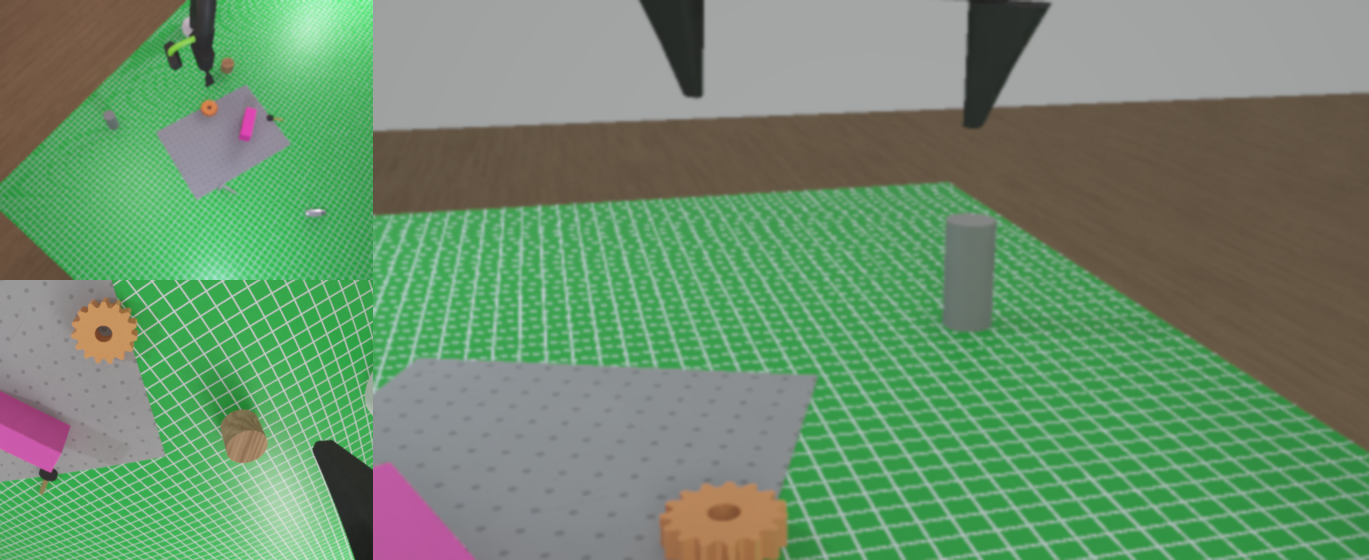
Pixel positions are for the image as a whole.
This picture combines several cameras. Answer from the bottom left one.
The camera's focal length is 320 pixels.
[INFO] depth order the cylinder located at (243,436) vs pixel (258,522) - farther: pixel (258,522)
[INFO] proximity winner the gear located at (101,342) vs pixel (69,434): gear located at (101,342)
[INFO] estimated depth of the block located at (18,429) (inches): 10
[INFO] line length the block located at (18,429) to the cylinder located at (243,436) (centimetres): 20
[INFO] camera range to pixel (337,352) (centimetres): 28
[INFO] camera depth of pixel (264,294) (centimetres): 25
